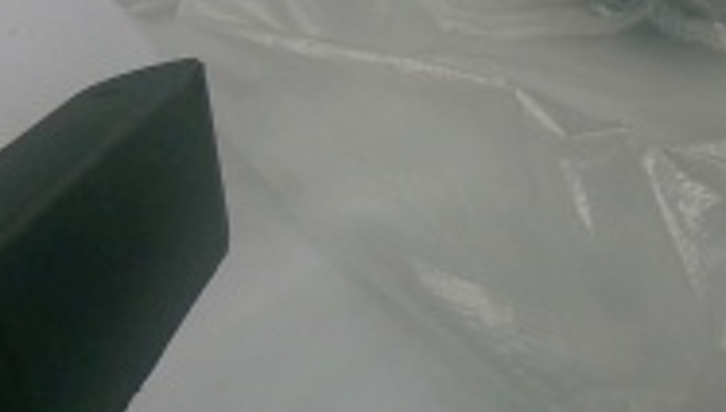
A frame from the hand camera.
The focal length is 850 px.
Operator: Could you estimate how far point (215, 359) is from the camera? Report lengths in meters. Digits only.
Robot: 0.173
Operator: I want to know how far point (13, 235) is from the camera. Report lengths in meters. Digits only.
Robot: 0.070
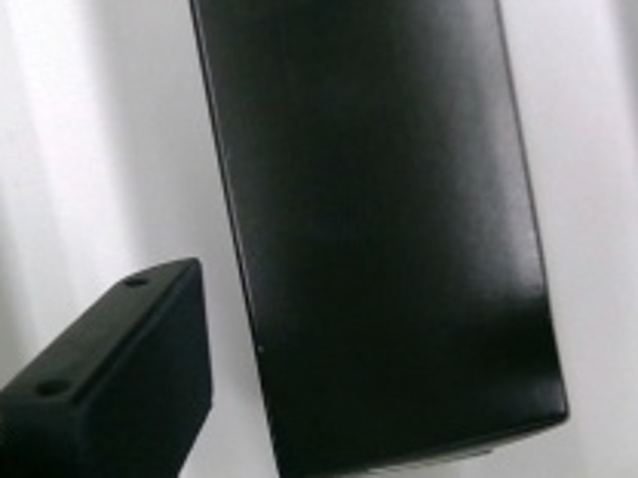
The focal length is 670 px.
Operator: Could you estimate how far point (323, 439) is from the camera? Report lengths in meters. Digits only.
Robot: 0.104
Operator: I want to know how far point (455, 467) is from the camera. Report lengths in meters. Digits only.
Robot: 0.162
